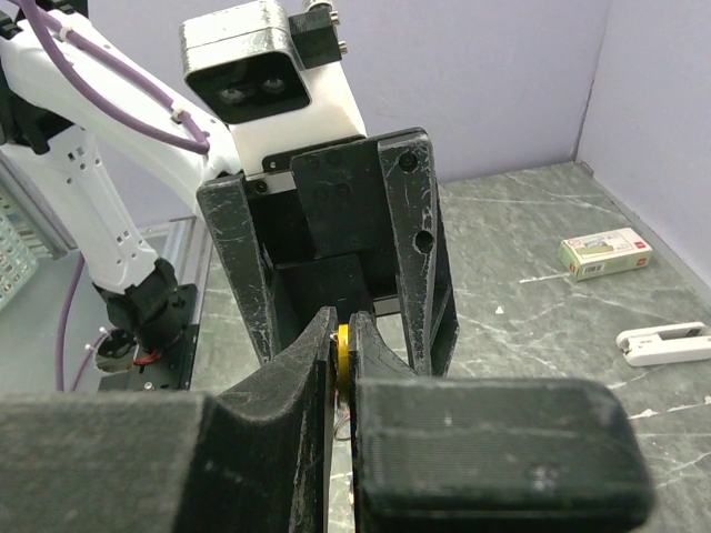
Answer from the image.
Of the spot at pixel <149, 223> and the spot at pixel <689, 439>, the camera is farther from the spot at pixel <149, 223>.
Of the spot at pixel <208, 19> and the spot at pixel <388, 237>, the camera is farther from the spot at pixel <388, 237>.
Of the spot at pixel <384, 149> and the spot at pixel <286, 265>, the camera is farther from the spot at pixel <286, 265>.
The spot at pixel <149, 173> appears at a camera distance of 78 cm.
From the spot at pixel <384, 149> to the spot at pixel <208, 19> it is 8 cm.
